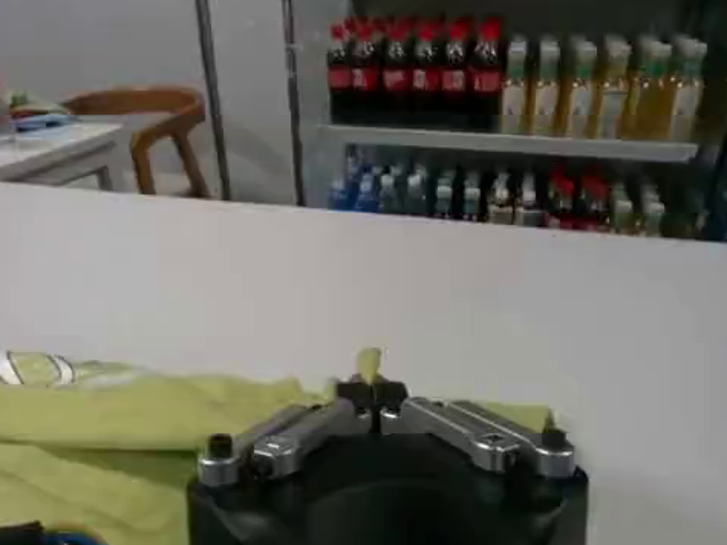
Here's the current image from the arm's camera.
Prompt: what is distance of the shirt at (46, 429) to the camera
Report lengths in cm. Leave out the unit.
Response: 31.0

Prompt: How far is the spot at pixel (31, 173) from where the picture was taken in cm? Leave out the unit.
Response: 93.0

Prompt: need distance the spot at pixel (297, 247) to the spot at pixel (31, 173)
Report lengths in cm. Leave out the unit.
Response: 68.8

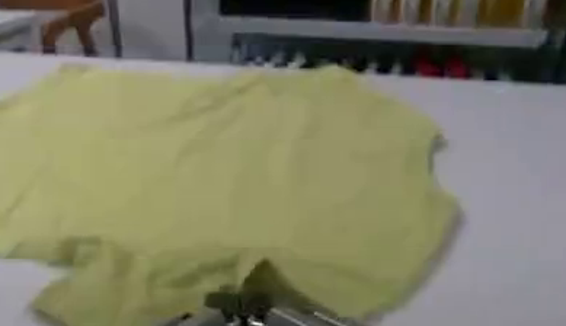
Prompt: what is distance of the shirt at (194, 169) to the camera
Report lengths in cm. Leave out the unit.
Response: 42.3

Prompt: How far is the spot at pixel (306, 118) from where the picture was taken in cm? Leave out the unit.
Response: 53.7

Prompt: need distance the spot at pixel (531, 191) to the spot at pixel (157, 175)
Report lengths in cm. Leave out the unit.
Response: 30.7

